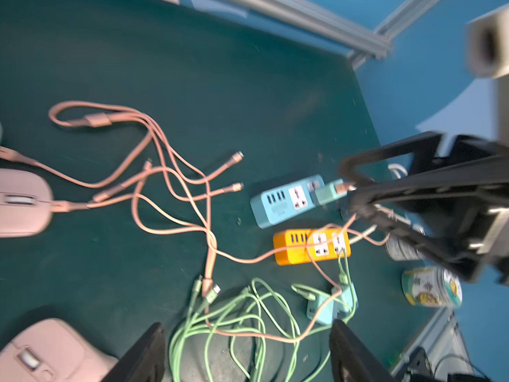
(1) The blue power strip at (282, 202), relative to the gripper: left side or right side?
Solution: right
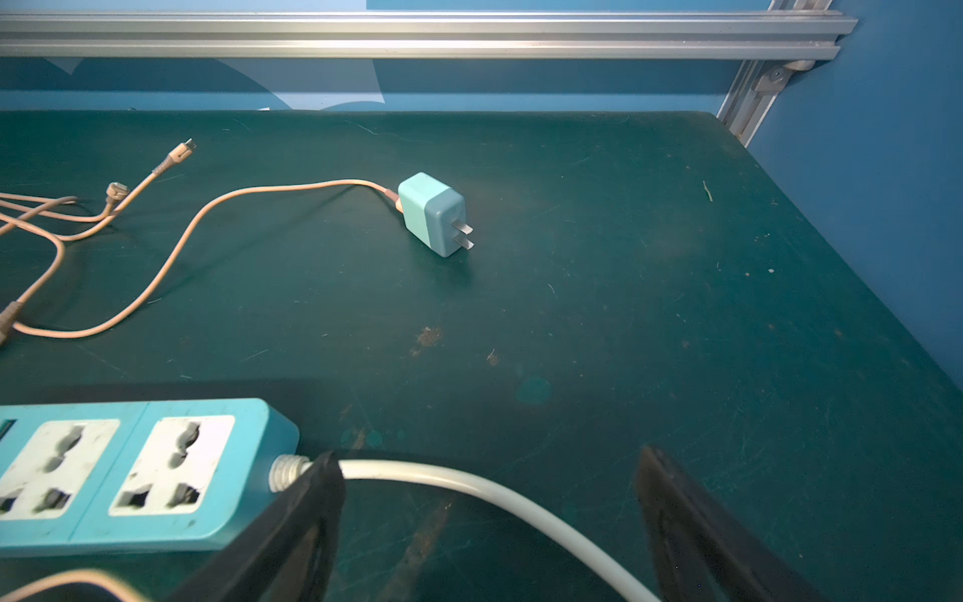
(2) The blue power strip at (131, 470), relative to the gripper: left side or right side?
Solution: left
